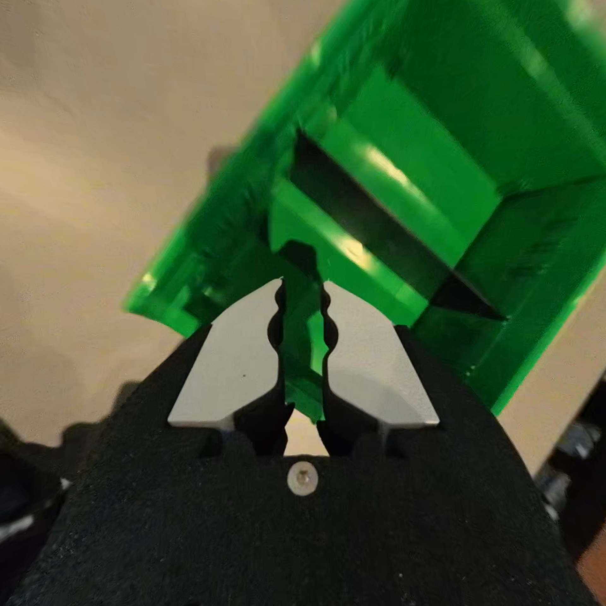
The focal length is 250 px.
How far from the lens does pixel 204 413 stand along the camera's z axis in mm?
64

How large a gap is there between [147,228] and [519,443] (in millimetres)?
453

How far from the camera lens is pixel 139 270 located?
214 millimetres

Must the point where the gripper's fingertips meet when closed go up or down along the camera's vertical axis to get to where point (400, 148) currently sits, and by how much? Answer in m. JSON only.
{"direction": "up", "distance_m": 0.133}

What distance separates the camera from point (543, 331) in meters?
0.166

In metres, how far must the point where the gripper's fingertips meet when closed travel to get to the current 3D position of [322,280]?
0.097

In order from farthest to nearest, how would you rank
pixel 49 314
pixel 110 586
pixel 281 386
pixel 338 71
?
pixel 49 314 → pixel 338 71 → pixel 281 386 → pixel 110 586

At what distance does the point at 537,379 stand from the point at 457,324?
170 mm

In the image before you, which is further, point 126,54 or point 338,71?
point 126,54

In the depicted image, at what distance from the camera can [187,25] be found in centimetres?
19.9

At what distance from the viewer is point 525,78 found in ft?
0.577

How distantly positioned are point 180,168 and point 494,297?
279mm

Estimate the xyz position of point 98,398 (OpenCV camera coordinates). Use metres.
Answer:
(-0.176, 0.082, 0.219)

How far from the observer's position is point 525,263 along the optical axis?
203 millimetres

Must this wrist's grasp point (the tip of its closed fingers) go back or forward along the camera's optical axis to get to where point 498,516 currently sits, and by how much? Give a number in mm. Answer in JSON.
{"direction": "back", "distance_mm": 96}

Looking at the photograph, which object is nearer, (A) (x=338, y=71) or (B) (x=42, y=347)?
(A) (x=338, y=71)

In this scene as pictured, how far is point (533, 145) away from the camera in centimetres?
20.5

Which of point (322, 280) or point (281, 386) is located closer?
point (281, 386)

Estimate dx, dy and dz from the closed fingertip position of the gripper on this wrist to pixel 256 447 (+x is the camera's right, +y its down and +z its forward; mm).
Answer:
(-41, 139, 84)

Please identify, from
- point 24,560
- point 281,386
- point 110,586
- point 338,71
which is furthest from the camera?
point 24,560

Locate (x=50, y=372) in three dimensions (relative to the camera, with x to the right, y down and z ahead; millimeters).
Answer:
(-209, 58, 210)

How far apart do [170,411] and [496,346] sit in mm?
210

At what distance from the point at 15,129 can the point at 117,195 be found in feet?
0.258

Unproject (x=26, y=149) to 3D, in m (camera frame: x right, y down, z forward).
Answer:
(-0.208, -0.116, 0.191)

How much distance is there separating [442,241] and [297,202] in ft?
0.488

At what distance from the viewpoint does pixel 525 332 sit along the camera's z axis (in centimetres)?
17.4

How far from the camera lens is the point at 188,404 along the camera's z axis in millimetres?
66
